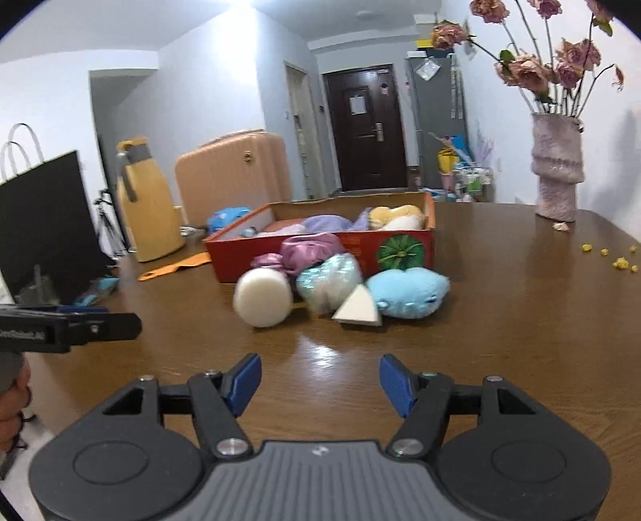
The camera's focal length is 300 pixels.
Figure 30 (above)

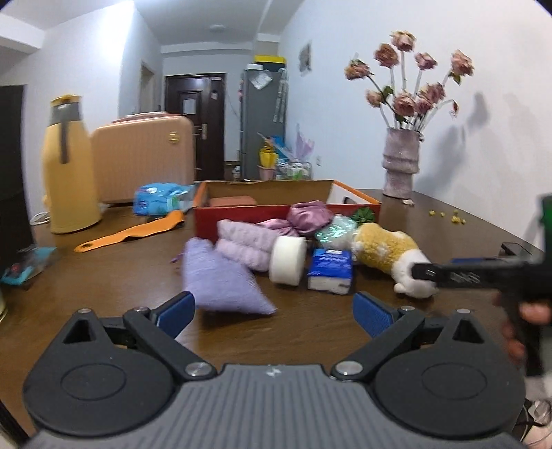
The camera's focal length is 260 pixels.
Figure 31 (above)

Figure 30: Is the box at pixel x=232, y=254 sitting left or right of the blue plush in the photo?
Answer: Left
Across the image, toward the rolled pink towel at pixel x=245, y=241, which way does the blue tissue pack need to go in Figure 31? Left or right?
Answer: Left
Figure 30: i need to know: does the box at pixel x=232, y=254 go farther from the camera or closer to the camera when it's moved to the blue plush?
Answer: Closer
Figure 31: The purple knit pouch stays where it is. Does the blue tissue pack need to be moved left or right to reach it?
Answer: Left
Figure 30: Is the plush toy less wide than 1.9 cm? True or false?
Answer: False
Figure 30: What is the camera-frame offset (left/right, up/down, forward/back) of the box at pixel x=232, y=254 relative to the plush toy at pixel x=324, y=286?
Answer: 13.1 cm to the left, 4.8 cm up and 11.3 cm forward
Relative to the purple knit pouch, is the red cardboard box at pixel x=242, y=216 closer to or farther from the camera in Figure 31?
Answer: Farther
